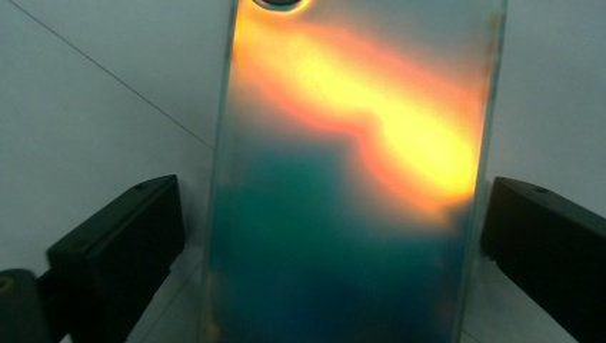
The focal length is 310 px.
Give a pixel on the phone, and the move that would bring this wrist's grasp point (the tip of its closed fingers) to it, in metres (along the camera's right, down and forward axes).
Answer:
(350,177), offset (0.006, -0.005, -0.020)

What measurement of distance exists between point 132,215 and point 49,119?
60 millimetres

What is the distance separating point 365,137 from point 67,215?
9.6 cm

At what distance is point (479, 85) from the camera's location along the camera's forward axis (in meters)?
0.091

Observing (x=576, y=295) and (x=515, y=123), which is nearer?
(x=576, y=295)

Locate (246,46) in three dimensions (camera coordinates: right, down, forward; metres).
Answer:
(-0.017, -0.037, 0.092)

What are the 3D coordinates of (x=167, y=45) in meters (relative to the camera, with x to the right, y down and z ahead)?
(-0.041, -0.039, 0.095)

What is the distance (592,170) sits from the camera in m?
0.090

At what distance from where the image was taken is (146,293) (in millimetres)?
69

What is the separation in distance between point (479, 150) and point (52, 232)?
13.5 cm

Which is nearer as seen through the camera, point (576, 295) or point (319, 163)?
point (576, 295)

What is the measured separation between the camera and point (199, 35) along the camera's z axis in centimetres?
9.4

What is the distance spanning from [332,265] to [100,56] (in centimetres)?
9.4

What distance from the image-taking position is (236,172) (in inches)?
3.71

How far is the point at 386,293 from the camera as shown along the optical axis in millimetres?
85

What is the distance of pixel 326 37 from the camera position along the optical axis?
91 millimetres

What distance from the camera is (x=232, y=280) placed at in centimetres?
8.7

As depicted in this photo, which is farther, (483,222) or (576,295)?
(483,222)
